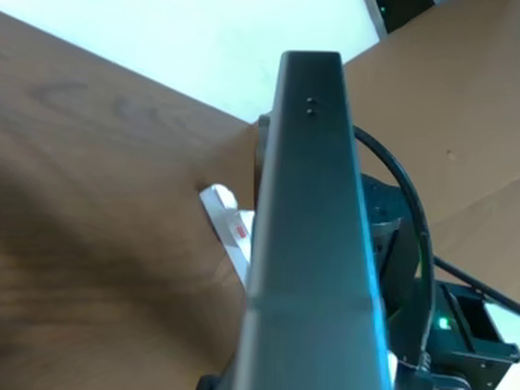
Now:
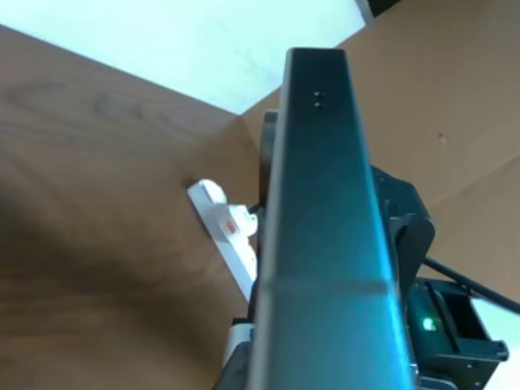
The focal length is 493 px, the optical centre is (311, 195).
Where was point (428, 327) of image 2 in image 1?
[443, 326]
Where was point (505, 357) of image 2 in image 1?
[517, 359]
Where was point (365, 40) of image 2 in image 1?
[376, 56]
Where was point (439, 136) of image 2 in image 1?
[447, 153]
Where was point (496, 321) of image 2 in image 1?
[509, 325]
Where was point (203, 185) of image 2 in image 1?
[215, 189]
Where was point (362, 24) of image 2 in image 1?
[375, 40]
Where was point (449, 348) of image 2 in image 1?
[464, 347]
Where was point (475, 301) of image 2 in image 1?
[488, 305]
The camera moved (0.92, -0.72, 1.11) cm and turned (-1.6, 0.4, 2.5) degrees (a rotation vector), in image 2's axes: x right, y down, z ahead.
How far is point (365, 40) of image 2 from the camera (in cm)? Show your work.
In image 1: (376, 56)
Lens distortion: small
With the camera's turn undone = (376, 56) rotated by (1.6, -0.4, -2.5) degrees = (367, 38)
Disparity in x = 367 - 365 = 2 px, too small to triangulate
Depth by eye: about 106.7 cm
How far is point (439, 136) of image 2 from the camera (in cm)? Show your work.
In image 1: (447, 153)
Lens distortion: small
With the camera's turn undone = (447, 153) rotated by (1.6, -0.4, -2.5) degrees = (441, 133)
Disparity in y = 133 - 136 = -3 px, too small to triangulate
Depth by eye: about 101.1 cm
